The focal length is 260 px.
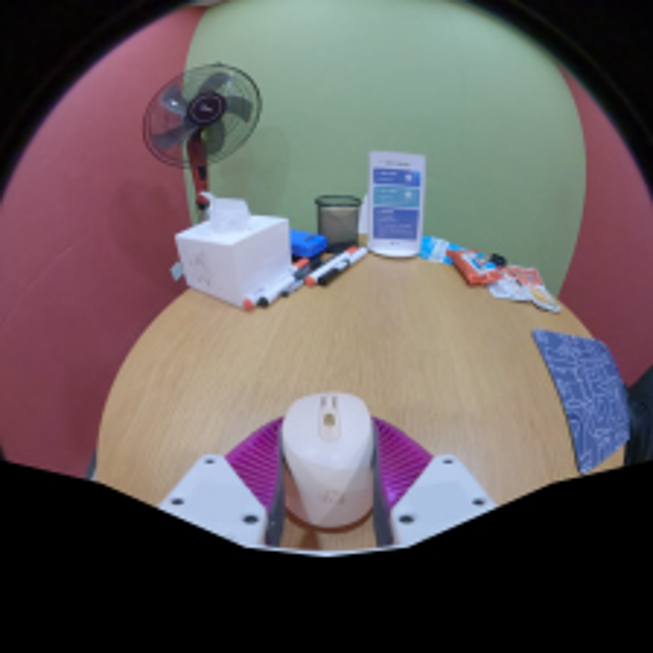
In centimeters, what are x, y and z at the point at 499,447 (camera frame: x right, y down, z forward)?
(15.8, 11.2, 17.2)

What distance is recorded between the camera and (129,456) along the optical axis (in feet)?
0.509

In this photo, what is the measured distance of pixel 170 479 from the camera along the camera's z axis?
14.9 cm

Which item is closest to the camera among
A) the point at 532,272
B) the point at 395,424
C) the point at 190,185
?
the point at 395,424

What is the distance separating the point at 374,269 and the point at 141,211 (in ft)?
3.822

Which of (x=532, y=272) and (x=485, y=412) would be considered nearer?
(x=485, y=412)

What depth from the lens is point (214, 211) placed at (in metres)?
0.303

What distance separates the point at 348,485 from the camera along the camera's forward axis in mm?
111

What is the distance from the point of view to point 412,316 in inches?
12.73

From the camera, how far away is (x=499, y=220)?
102.0 cm

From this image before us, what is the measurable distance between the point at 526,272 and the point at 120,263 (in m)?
1.441

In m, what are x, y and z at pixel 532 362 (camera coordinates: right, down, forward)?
(0.269, 0.049, 0.249)

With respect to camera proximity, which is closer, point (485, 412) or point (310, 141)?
point (485, 412)

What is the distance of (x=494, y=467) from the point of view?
157 mm

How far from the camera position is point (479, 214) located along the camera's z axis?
1036 millimetres

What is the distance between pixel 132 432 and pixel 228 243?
0.239 meters

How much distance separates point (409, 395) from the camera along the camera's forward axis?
0.227 meters

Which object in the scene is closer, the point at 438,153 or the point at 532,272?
the point at 532,272

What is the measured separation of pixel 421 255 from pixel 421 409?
35.9 centimetres

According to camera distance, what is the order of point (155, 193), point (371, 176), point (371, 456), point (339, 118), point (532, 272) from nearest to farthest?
point (371, 456)
point (371, 176)
point (532, 272)
point (339, 118)
point (155, 193)

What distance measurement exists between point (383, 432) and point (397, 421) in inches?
3.37

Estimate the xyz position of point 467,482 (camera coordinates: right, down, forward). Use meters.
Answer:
(0.055, 0.062, 0.074)

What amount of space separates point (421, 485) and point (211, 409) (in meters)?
0.195
